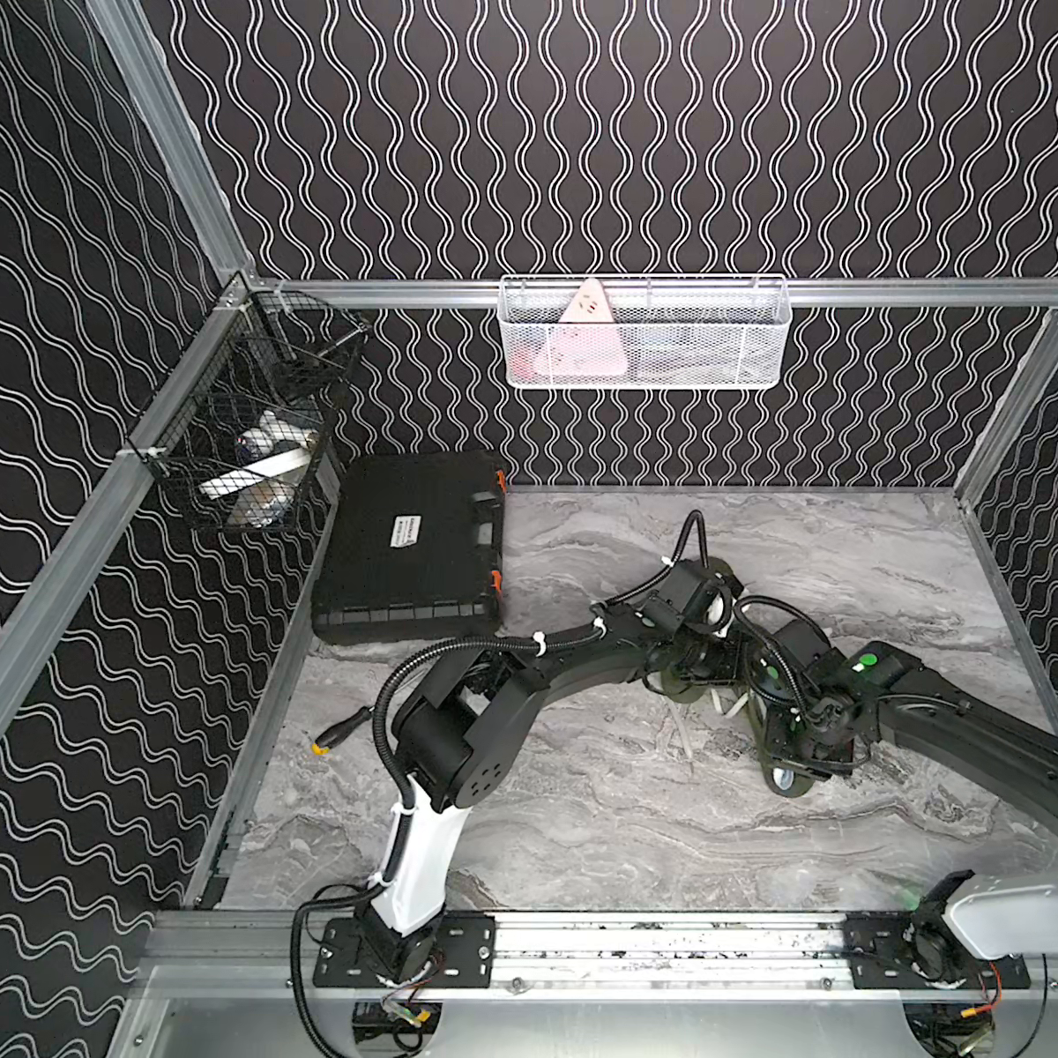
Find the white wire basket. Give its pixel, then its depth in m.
(692, 341), 0.966 m
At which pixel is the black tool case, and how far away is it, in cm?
(414, 547), 105.4 cm
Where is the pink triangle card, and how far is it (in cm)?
(565, 349), 89.7 cm
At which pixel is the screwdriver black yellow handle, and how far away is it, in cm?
(334, 732), 91.5 cm
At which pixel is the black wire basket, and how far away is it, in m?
(242, 435), 0.856 m
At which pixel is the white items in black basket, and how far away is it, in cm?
(271, 456), 76.1 cm
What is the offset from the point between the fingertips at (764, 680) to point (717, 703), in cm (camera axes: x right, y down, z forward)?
-5.7, 4.3, 5.5
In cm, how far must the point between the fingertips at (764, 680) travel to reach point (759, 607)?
12.1
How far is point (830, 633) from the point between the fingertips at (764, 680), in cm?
20.4
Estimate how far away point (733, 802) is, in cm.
87.2
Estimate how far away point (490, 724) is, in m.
0.525
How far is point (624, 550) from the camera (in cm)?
115.2
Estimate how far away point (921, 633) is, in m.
1.039
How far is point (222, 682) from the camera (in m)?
0.915
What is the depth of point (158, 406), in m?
0.764
